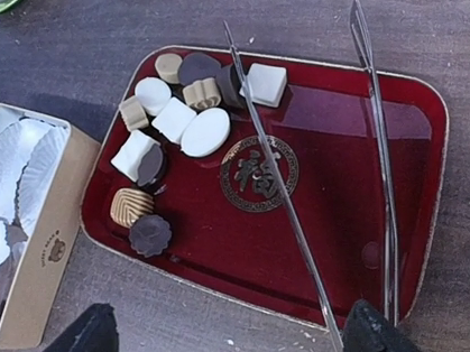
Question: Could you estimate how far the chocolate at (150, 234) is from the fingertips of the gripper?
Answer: 0.160 m

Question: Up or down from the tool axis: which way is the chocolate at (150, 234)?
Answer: down

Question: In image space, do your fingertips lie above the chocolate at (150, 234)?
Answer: no

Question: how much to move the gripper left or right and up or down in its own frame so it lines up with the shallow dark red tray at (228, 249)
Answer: right 0.002 m, down 0.087 m

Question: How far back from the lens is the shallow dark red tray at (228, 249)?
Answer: 0.242 m

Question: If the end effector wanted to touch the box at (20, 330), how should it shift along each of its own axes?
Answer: left 0.154 m, down 0.150 m, forward 0.085 m

